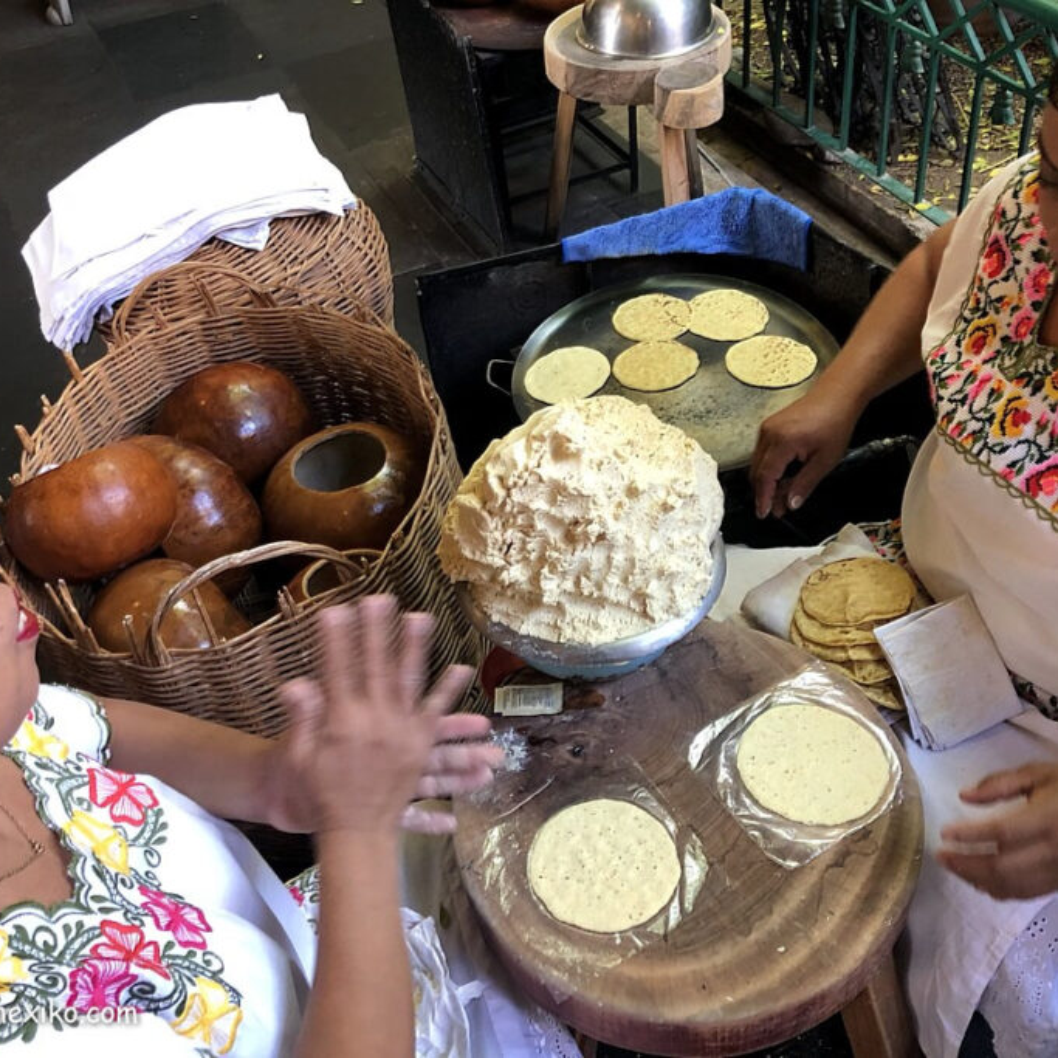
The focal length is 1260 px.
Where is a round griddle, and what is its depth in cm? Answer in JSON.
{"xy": [710, 384], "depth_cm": 186.1}
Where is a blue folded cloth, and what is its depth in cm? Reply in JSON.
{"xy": [705, 228], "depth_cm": 202.8}
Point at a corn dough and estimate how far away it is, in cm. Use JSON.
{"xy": [586, 524], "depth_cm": 122.9}
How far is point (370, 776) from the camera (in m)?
1.029
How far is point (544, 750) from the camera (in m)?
1.276
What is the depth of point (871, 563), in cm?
144.9
